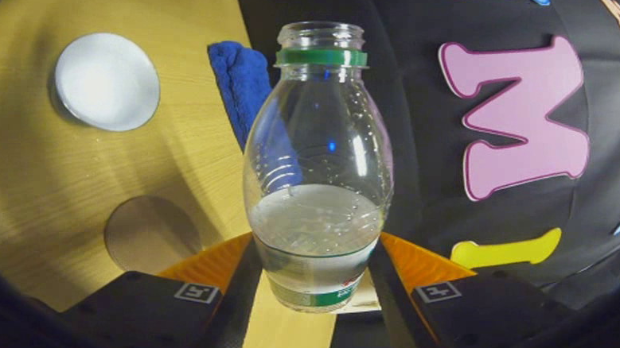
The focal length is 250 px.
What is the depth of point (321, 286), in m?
0.107
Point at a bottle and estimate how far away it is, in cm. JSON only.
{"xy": [318, 145], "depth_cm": 8.6}
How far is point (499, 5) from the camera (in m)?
0.313
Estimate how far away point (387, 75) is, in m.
0.443
